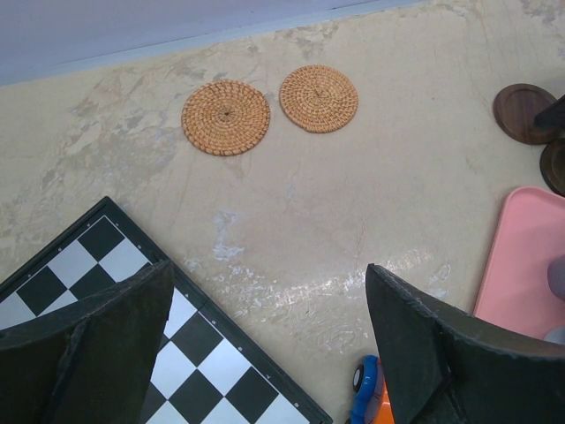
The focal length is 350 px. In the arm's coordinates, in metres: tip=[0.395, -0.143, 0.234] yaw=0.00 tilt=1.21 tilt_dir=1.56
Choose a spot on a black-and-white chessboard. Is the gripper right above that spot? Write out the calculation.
Black-and-white chessboard: pixel (213, 377)
Going straight down, the gripper lands at: (275, 315)
Offset right in the image: about -0.056 m
Offset up in the image: about -0.056 m
Image right, in the arm's axes = (cos(yaw), sin(yaw)) = (cos(0.00), sin(0.00)) = (1.000, 0.000)
Image up, in the arm's axes = (-sin(yaw), cos(yaw)) = (0.000, 1.000)
Move = offset right * image right + offset up * image up = -0.056 * (1.000, 0.000) + (-0.056) * (0.000, 1.000) = (-0.056, -0.056) m
Target = tip + move = (0.395, -0.143) + (-0.056, -0.056) = (0.339, -0.199) m
Distance to move = sqrt((-0.056)^2 + (-0.056)^2) = 0.079 m
Lined up (within 0.02 m)? 0.079 >= 0.02, so no
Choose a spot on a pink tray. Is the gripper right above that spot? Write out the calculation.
Pink tray: pixel (516, 300)
Going straight down, the gripper lands at: (275, 315)
Offset right in the image: about 0.257 m
Offset up in the image: about 0.014 m
Image right, in the arm's axes = (cos(yaw), sin(yaw)) = (cos(0.00), sin(0.00)) = (1.000, 0.000)
Image up, in the arm's axes = (-sin(yaw), cos(yaw)) = (0.000, 1.000)
Move = offset right * image right + offset up * image up = 0.257 * (1.000, 0.000) + 0.014 * (0.000, 1.000) = (0.257, 0.014) m
Target = tip + move = (0.395, -0.143) + (0.257, 0.014) = (0.652, -0.129) m
Distance to move = sqrt(0.257^2 + 0.014^2) = 0.257 m
Lined up (within 0.02 m)? 0.257 >= 0.02, so no
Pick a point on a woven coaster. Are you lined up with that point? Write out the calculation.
Woven coaster: pixel (226, 115)
Going straight down, the gripper lands at: (275, 315)
Offset right in the image: about -0.062 m
Offset up in the image: about 0.235 m
Image right, in the arm's axes = (cos(yaw), sin(yaw)) = (cos(0.00), sin(0.00)) = (1.000, 0.000)
Image up, in the arm's axes = (-sin(yaw), cos(yaw)) = (0.000, 1.000)
Move = offset right * image right + offset up * image up = -0.062 * (1.000, 0.000) + 0.235 * (0.000, 1.000) = (-0.062, 0.235) m
Target = tip + move = (0.395, -0.143) + (-0.062, 0.235) = (0.333, 0.092) m
Distance to move = sqrt((-0.062)^2 + 0.235^2) = 0.243 m
Lined up (within 0.02 m)? 0.243 >= 0.02, so no
